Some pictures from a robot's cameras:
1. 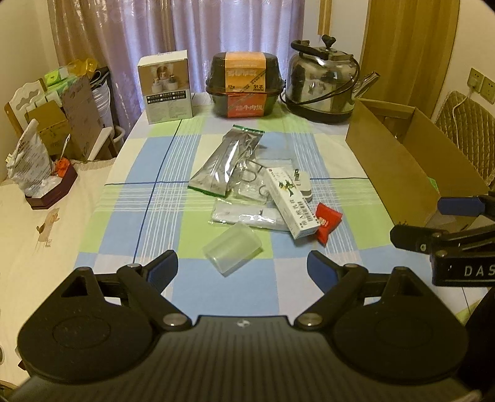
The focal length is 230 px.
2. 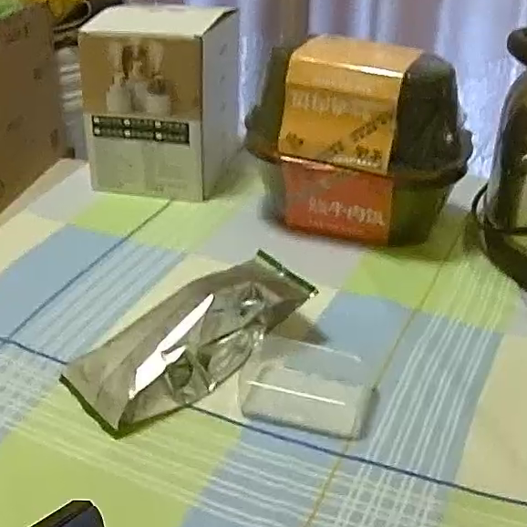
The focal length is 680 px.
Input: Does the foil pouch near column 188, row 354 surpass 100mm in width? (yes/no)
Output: No
